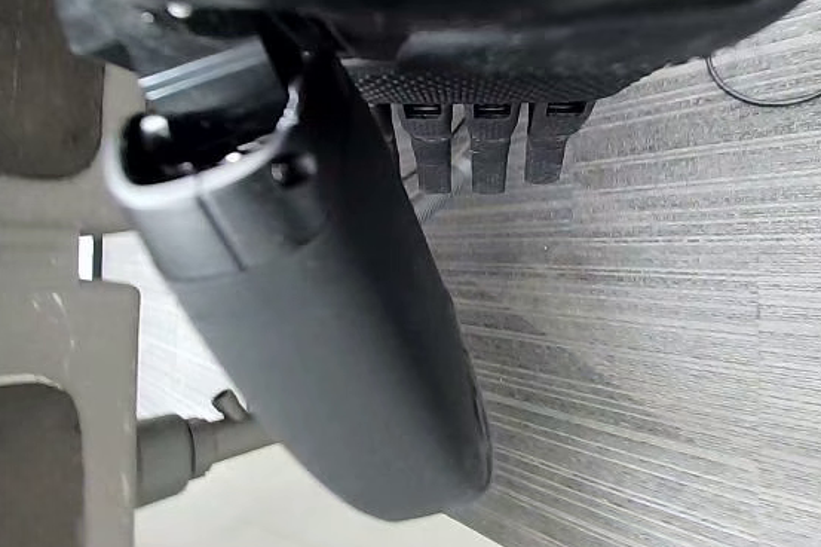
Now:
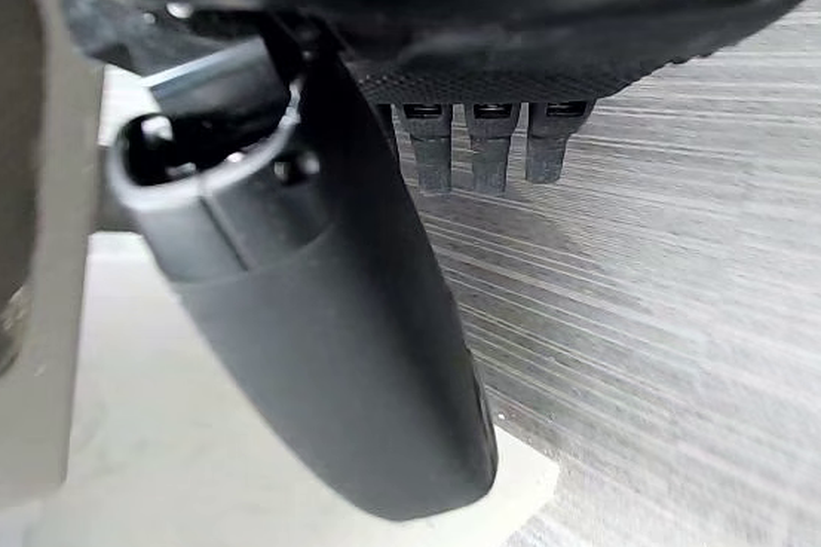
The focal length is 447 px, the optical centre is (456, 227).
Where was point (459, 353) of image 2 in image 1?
on the gripper
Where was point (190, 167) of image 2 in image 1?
on the gripper
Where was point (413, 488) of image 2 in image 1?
on the gripper
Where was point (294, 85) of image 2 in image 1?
on the gripper
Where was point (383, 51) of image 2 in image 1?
on the gripper
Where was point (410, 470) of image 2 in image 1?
on the gripper
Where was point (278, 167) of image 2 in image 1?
on the gripper
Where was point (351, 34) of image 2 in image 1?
on the gripper
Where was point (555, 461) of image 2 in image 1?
out of view
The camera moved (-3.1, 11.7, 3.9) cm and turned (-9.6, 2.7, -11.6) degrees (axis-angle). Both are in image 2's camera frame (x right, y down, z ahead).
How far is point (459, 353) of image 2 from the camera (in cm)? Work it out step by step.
Match in image 1: it moves with the camera, so can't triangulate
Depth ≈ 8.2 cm
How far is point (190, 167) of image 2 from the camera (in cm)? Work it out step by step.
Match in image 1: it moves with the camera, so can't triangulate
Depth ≈ 5.8 cm
